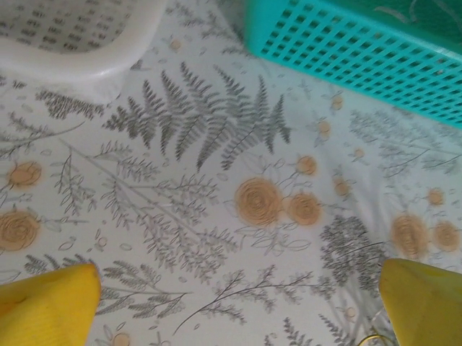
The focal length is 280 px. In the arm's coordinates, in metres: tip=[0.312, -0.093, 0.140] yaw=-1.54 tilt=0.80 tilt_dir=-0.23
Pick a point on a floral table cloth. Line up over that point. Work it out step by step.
Floral table cloth: at (240, 196)
Going straight down, the gripper lands at: (196, 269)
Offset right in the image ≈ 0.034 m
Offset up in the image ≈ 0.057 m
Image right, in the arm's axes = (cos(yaw), sin(yaw)) = (cos(-1.54), sin(-1.54)) = (0.031, -1.000)
Image up, in the arm's axes = (-sin(yaw), cos(yaw)) = (1.000, 0.031)
Move = offset right · image right + offset up · image up = 0.034 · (0.031, -1.000) + 0.057 · (1.000, 0.031) = (0.058, -0.032) m
New position = tip + move = (0.312, -0.093) + (0.058, -0.032) = (0.370, -0.125) m
Distance to move = √(0.058² + (-0.032)²) = 0.066 m
Already lined up (within 0.02 m)? 0.066 ≥ 0.02, so no
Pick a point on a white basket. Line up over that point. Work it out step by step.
White basket: at (74, 48)
Going straight down, the gripper lands at: (196, 269)
Offset right in the image ≈ -0.105 m
Offset up in the image ≈ 0.171 m
Image right, in the arm's axes = (cos(yaw), sin(yaw)) = (cos(-1.54), sin(-1.54)) = (0.031, -1.000)
Image up, in the arm's axes = (-sin(yaw), cos(yaw)) = (1.000, 0.031)
Move = offset right · image right + offset up · image up = -0.105 · (0.031, -1.000) + 0.171 · (1.000, 0.031) = (0.168, 0.110) m
New position = tip + move = (0.312, -0.093) + (0.168, 0.110) = (0.480, 0.017) m
Distance to move = √(0.168² + 0.110²) = 0.201 m
Already lined up (within 0.02 m)? 0.201 ≥ 0.02, so no
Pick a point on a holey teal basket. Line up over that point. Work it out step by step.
Holey teal basket: at (393, 50)
Going straight down, the gripper lands at: (196, 269)
Offset right in the image ≈ 0.128 m
Offset up in the image ≈ 0.148 m
Image right, in the arm's axes = (cos(yaw), sin(yaw)) = (cos(-1.54), sin(-1.54)) = (0.031, -1.000)
Image up, in the arm's axes = (-sin(yaw), cos(yaw)) = (1.000, 0.031)
Move = offset right · image right + offset up · image up = 0.128 · (0.031, -1.000) + 0.148 · (1.000, 0.031) = (0.152, -0.123) m
New position = tip + move = (0.312, -0.093) + (0.152, -0.123) = (0.464, -0.216) m
Distance to move = √(0.152² + (-0.123)²) = 0.196 m
Already lined up (within 0.02 m)? 0.196 ≥ 0.02, so no
